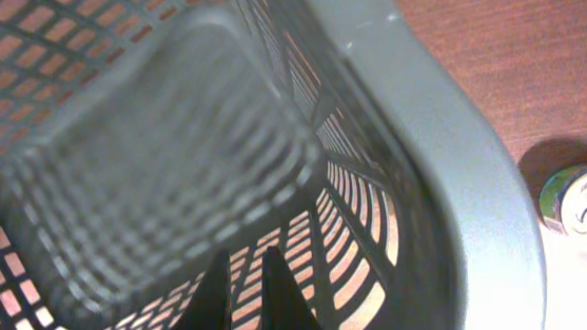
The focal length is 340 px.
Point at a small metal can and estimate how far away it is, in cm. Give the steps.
Location: (565, 199)
Opposite edges: (565, 169), (565, 233)
Size in pixels = 233 - 169 = 64 px
Actual size: about 5.6 cm
Depth = focal length * actual size / size in pixels = 340 * 5.6 / 64 = 29.7 cm
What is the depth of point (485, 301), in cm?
7.7
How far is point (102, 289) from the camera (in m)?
0.385
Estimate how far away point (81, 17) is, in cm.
29.0
